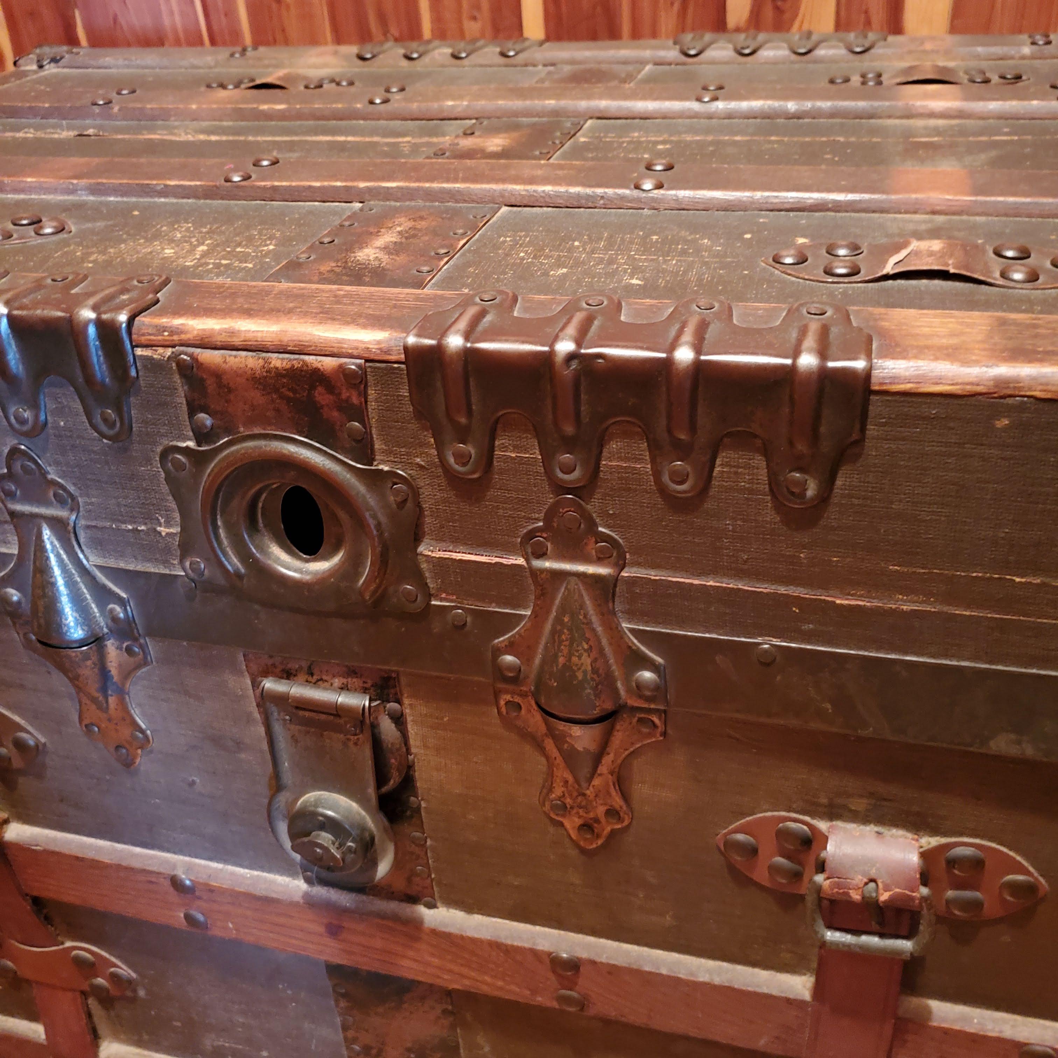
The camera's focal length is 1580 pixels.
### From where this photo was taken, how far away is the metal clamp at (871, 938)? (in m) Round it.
0.48 metres

